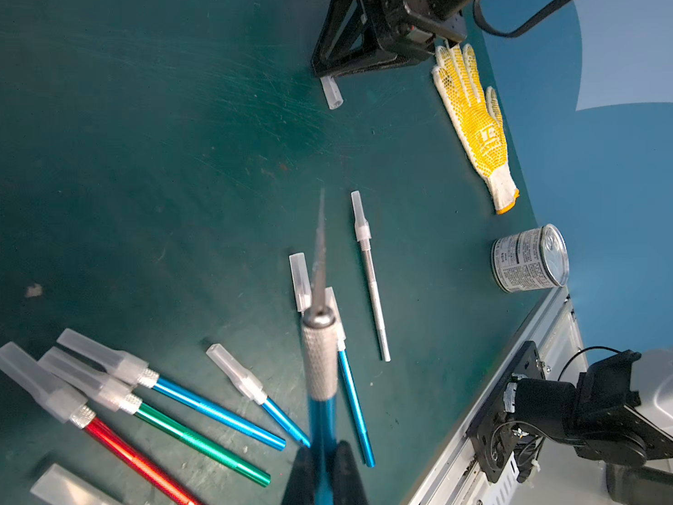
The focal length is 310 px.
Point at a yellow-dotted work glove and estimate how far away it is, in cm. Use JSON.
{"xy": [473, 107], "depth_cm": 40.0}
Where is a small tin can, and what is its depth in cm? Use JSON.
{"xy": [528, 255], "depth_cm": 37.4}
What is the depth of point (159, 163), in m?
0.180
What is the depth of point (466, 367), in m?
0.344
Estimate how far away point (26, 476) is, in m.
0.135
